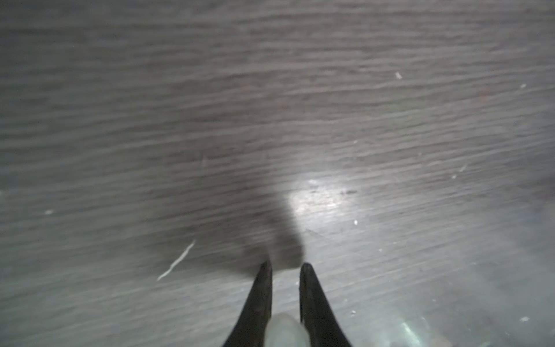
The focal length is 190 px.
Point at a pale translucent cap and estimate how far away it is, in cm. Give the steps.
Position in the image: (286, 333)
Endpoints: (266, 330), (305, 330)
Span in pixels = 305 - 266 = 39 px
Actual span ≈ 1.2 cm
Distance = focal length × actual span / span in pixels = 190 × 1.2 / 39 = 5.8 cm
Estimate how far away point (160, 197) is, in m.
0.071
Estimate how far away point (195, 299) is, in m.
0.093
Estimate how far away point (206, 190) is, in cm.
7.4
